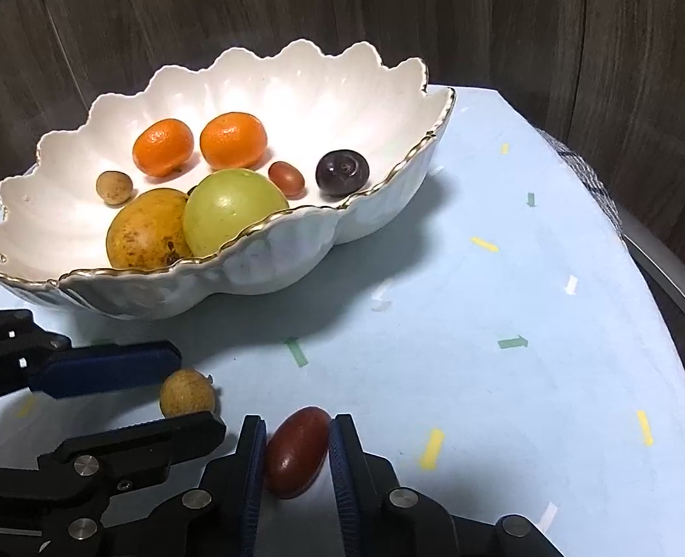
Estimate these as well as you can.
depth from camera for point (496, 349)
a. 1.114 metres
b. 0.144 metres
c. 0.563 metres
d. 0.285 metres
b. 0.144 metres
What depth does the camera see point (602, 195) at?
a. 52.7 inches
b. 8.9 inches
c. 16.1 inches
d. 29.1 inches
b. 8.9 inches
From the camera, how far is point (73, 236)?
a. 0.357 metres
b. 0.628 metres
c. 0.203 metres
c. 0.203 metres
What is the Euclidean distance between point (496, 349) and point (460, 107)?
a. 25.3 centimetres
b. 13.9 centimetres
a. 25.3 centimetres
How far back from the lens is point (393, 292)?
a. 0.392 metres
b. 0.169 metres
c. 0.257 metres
b. 0.169 metres
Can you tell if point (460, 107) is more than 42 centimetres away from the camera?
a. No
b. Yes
a. No
